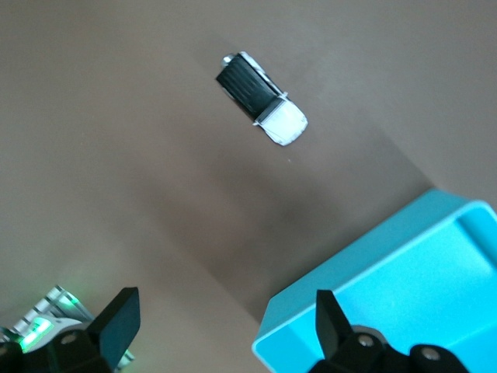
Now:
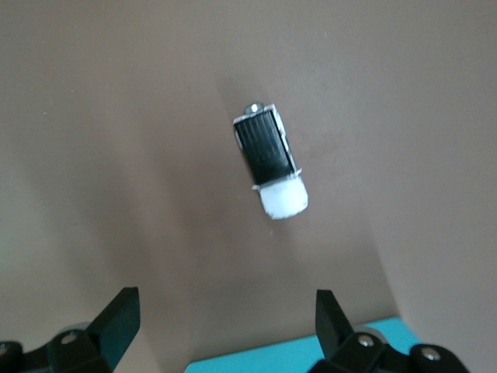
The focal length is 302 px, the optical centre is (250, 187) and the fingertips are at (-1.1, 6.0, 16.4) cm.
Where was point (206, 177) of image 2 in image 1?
[216, 136]
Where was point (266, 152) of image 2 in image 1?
[249, 88]
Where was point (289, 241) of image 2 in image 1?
[307, 160]
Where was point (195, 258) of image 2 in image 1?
[237, 207]
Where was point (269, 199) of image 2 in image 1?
[272, 129]
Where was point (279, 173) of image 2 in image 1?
[268, 102]
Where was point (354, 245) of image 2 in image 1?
[365, 140]
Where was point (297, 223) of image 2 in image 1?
[307, 141]
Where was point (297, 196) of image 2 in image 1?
[294, 116]
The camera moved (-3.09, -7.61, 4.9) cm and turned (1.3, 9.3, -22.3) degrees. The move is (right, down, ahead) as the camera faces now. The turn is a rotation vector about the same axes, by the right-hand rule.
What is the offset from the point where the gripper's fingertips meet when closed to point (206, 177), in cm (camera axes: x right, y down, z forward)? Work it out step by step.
In image 1: (216, 136)
Lens distortion: small
Without the rotation = (216, 136) rotated by (-1.3, -9.3, 22.3) degrees = (188, 123)
Shift in y = 123 - 177 = -54 px
Pixels from centre = 123 - 187 = -64 px
Depth = (focal length · move down - pixels from centre · move ahead) / shift = (302 · (-7.61) - (-64) · 4.9) / (-54) = (-2298.22 - (-313.6)) / (-54) = -1984.62 / (-54) = 36.8 cm
Right of the camera = (x - centre x) · depth / focal length = (206 - 250) · 36.8 / 302 = -5.4 cm
Down from the camera = (y - centre y) · depth / focal length = (177 - 187) · 36.8 / 302 = -1.2 cm
Offset = (right, down, depth) - fingertips = (-5.4, -1.2, 36.8) - (-1.1, 6.0, 16.4) = (-4.3, -7.2, 20.4) cm
Is that point where the fingertips would close? no
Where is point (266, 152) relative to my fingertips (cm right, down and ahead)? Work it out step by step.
In image 1: (249, 88)
Lens distortion: small
Without the rotation = (249, 88) rotated by (-1.3, -9.3, 22.3) degrees = (237, 93)
Shift in y = 93 - 152 = -59 px
Pixels from centre = 93 - 187 = -94 px
Depth = (focal length · move down - pixels from centre · move ahead) / shift = (302 · (-7.61) - (-94) · 4.9) / (-59) = (-2298.22 - (-460.6)) / (-59) = -1837.62 / (-59) = 31.1 cm
Right of the camera = (x - centre x) · depth / focal length = (266 - 250) · 31.1 / 302 = 1.6 cm
Down from the camera = (y - centre y) · depth / focal length = (152 - 187) · 31.1 / 302 = -3.6 cm
Offset = (right, down, depth) - fingertips = (1.6, -3.6, 31.1) - (-1.1, 6.0, 16.4) = (2.7, -9.6, 14.7) cm
Is that point where the fingertips would close? no
